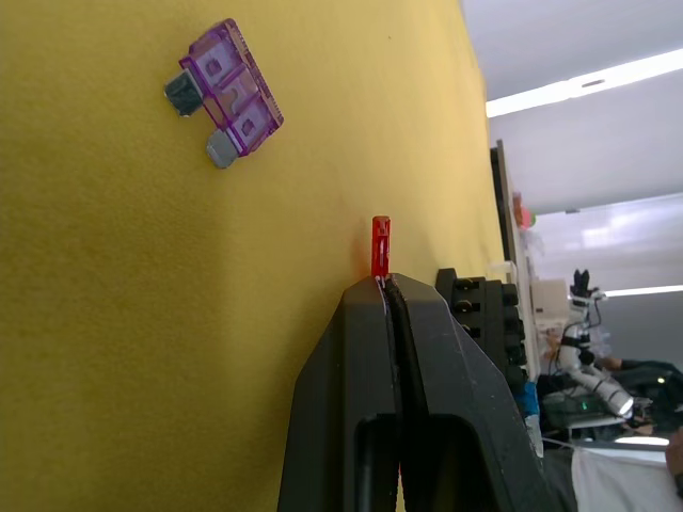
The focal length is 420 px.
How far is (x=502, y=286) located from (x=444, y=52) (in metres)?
0.205

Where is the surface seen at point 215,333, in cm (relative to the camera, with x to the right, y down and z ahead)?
(-1.8, 1.2, 6.3)

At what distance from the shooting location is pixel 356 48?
0.441ft

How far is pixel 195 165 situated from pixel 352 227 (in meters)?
0.052

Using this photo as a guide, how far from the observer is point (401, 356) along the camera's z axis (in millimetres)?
69

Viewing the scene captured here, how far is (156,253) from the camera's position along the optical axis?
0.056 meters

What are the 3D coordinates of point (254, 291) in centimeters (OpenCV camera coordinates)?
(-1.4, 0.6, 7.1)

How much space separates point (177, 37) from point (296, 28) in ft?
0.138

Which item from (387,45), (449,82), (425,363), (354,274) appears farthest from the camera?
(449,82)

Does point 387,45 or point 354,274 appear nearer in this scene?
point 354,274

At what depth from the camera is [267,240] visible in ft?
0.253

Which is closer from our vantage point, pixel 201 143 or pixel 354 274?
pixel 201 143

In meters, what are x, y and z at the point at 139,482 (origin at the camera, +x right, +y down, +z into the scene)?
(-0.024, 0.028, 0.051)

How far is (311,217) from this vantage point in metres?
0.091

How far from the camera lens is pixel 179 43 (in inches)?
2.59

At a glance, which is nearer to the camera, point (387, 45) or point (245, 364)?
point (245, 364)

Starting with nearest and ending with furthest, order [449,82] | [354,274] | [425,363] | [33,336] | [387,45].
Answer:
[33,336] < [425,363] < [354,274] < [387,45] < [449,82]

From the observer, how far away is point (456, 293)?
0.608ft

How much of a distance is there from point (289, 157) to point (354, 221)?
0.098ft

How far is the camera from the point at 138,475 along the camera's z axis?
5.1 cm

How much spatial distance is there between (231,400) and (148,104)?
4.5 cm

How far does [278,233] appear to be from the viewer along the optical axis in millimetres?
80
